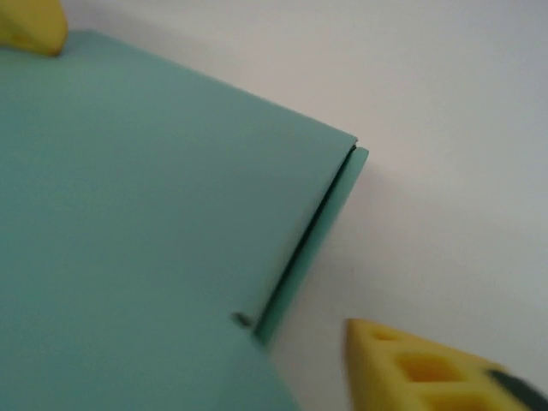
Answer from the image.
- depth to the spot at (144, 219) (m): 0.14
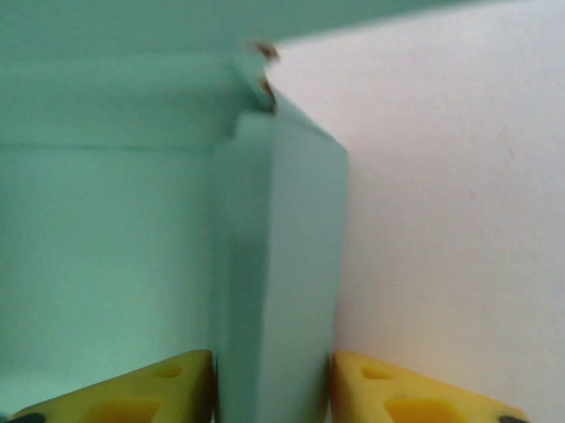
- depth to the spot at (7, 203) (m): 0.11
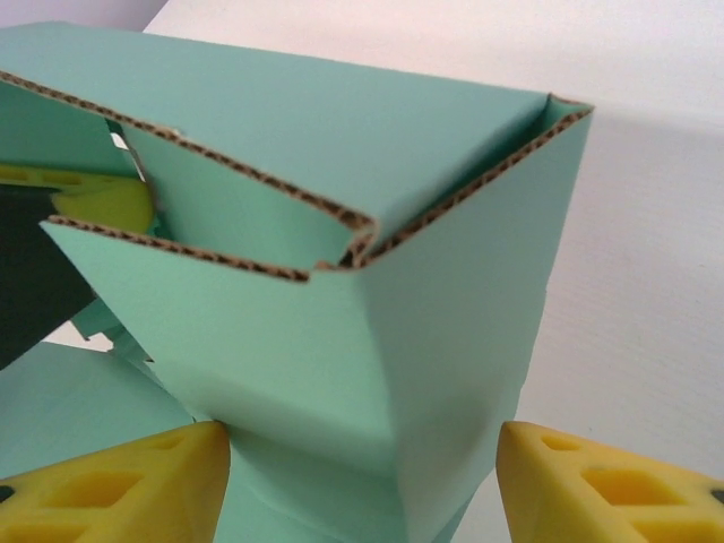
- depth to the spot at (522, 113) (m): 0.07
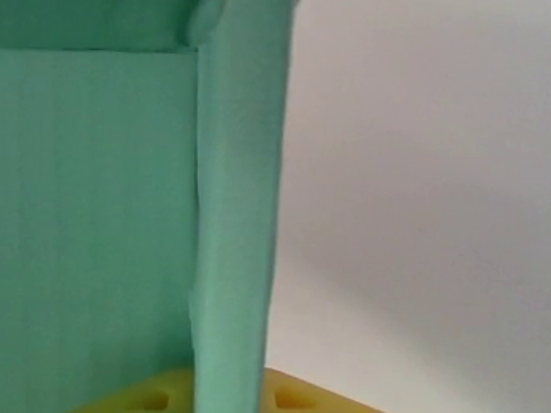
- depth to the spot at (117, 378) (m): 0.10
